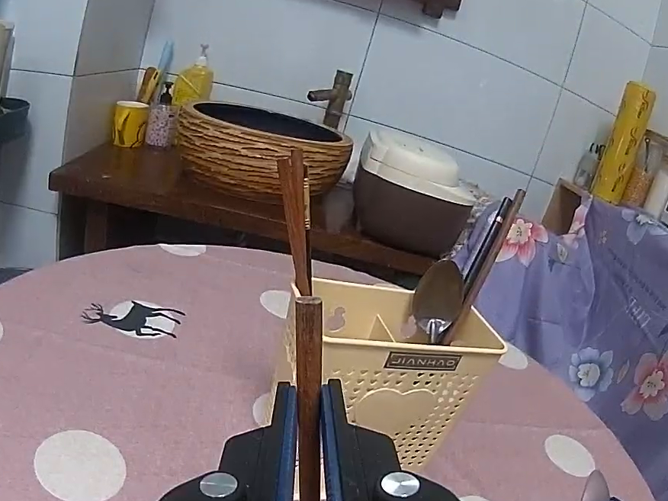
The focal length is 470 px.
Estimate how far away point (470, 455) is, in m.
0.418
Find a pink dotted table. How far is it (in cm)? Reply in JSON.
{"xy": [63, 396], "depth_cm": 34.8}
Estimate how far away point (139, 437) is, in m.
0.341
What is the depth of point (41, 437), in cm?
30.4
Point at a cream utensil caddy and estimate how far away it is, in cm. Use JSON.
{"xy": [395, 374], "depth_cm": 28.0}
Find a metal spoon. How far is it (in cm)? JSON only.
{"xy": [437, 297], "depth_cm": 32.6}
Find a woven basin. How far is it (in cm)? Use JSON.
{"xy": [262, 146], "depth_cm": 83.5}
